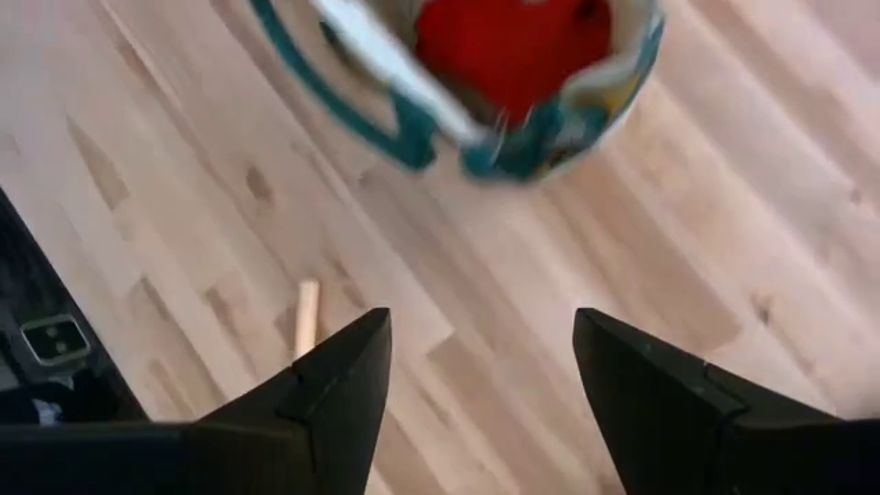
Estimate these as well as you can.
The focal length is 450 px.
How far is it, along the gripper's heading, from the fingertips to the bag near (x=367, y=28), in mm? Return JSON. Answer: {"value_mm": 125}
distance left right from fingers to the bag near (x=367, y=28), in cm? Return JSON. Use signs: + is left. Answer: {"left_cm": 4.7}
